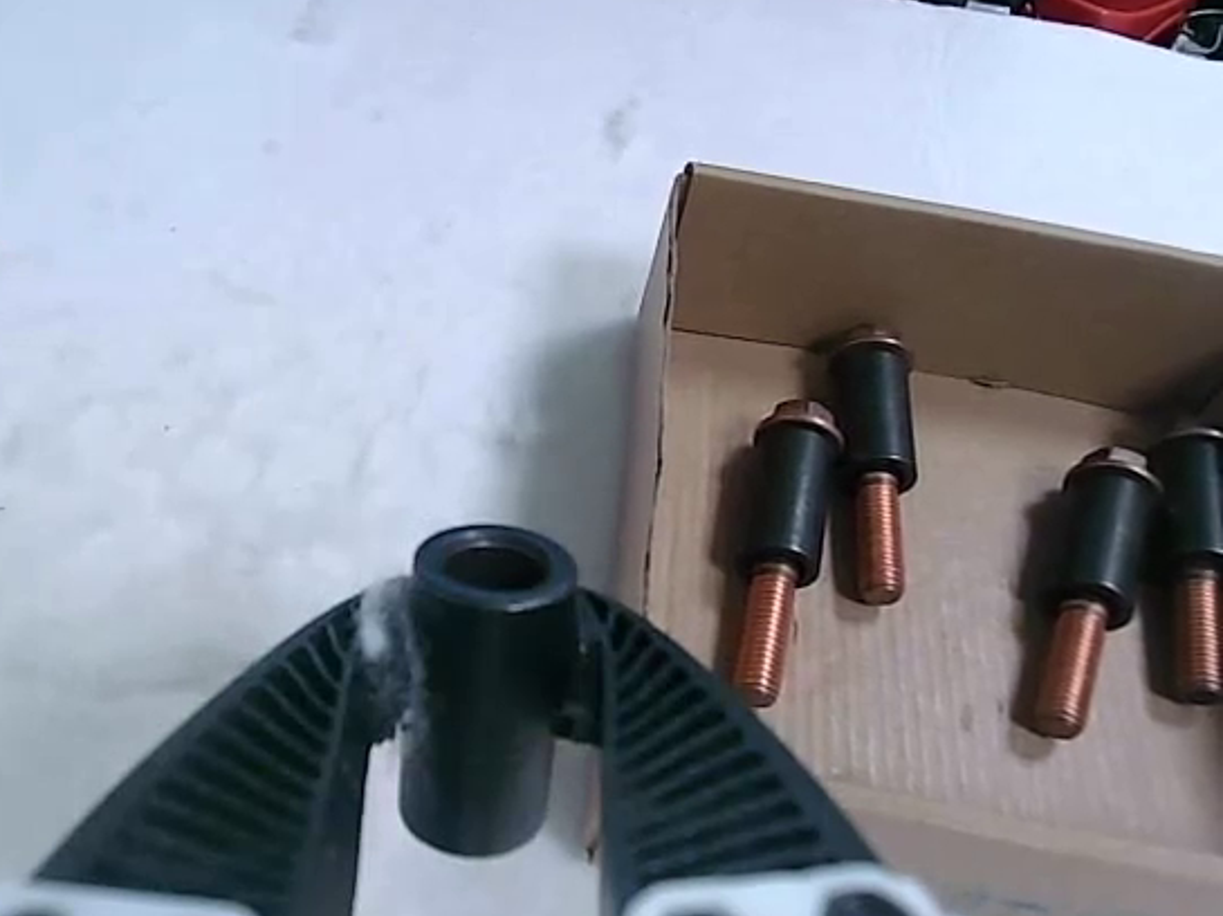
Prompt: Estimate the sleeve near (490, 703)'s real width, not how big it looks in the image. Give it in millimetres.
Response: About 20 millimetres

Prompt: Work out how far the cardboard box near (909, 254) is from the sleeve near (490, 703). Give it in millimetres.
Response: About 172 millimetres

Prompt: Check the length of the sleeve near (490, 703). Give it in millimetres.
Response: About 41 millimetres

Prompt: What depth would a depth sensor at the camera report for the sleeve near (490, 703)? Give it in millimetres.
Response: About 118 millimetres

